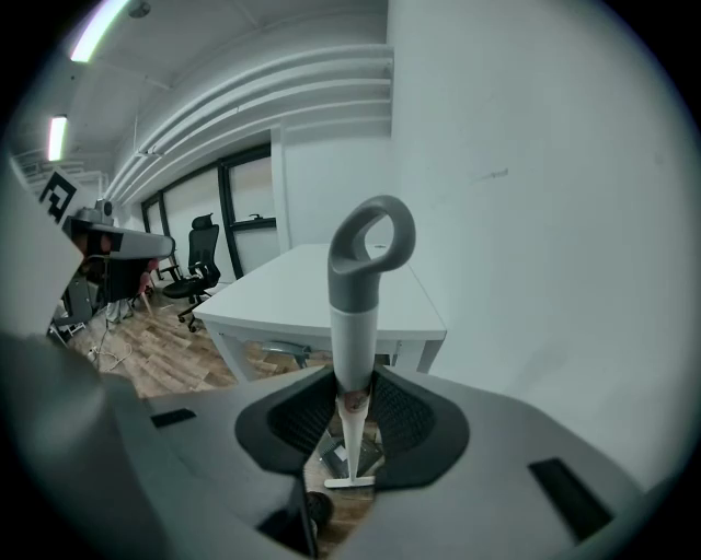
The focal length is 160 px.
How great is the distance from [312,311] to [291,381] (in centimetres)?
26.9

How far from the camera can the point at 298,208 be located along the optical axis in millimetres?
1433

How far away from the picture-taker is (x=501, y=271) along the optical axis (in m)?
0.150

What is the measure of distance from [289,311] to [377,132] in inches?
60.72

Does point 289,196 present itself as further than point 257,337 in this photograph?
Yes

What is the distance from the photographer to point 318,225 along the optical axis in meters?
1.482

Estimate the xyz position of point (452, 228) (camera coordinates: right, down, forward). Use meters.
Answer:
(0.179, -0.099, 0.266)

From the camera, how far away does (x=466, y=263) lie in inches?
8.86

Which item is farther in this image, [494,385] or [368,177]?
[368,177]

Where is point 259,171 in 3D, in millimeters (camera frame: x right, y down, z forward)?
(-1089, -1285, 1536)

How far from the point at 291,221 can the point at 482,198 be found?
5.259 feet

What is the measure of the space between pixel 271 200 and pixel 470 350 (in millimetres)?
2132

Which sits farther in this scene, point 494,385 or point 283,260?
point 283,260

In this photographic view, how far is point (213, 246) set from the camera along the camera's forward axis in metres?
1.533

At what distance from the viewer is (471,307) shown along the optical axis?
20.7 cm

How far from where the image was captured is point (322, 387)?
3.44 inches

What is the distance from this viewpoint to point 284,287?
454 millimetres

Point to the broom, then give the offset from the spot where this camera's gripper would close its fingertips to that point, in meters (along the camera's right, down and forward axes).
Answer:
(354, 323), offset (0.007, -0.034, -0.030)
